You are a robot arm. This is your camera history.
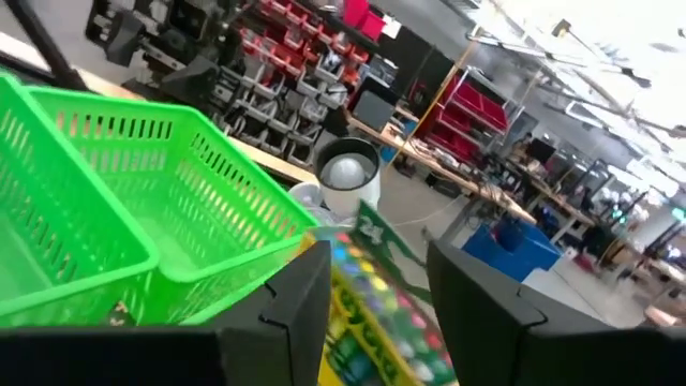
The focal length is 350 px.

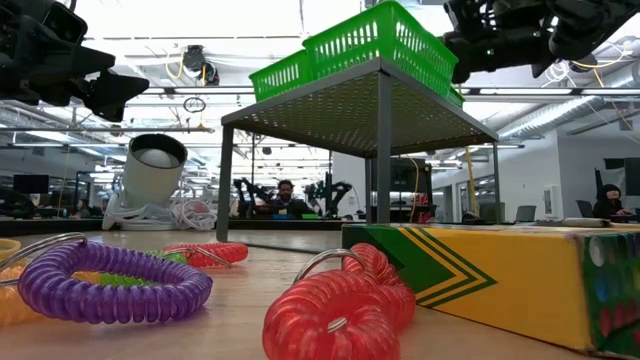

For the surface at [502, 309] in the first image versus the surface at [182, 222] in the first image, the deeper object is the surface at [182, 222] in the first image.
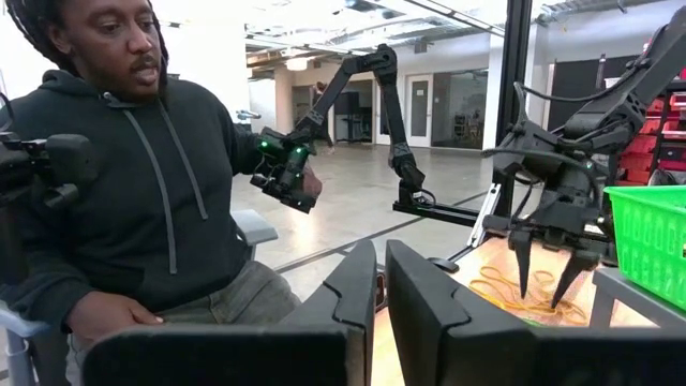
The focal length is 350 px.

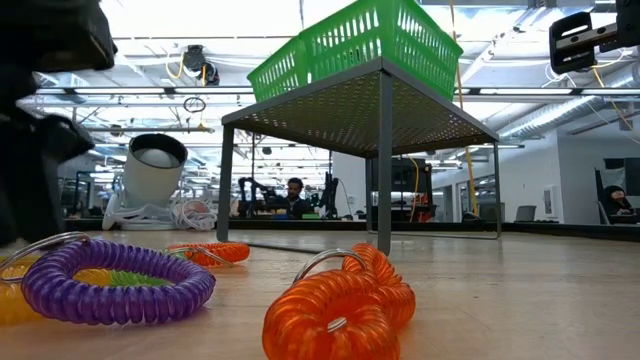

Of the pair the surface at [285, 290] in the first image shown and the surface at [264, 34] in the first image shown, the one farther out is the surface at [264, 34] in the first image shown.
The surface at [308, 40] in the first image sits 2106 millimetres from the camera.
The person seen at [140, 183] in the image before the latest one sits 517 millimetres from the camera.
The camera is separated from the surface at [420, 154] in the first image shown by 2424 millimetres.
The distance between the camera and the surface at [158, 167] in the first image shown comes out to 273 millimetres.
